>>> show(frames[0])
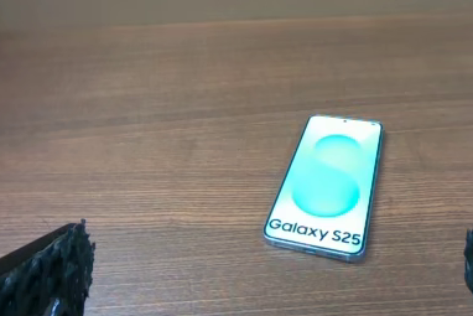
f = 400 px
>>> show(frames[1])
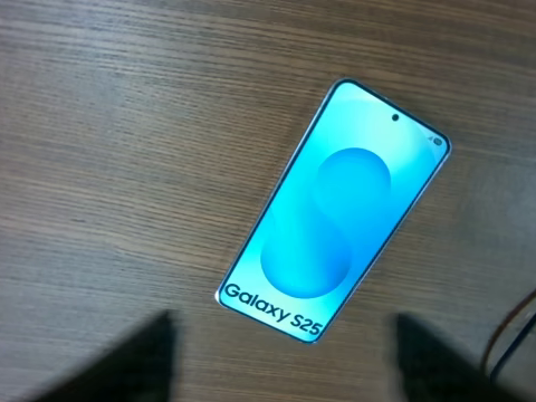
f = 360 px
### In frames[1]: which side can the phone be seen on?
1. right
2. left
1

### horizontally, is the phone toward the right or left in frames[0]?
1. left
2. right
2

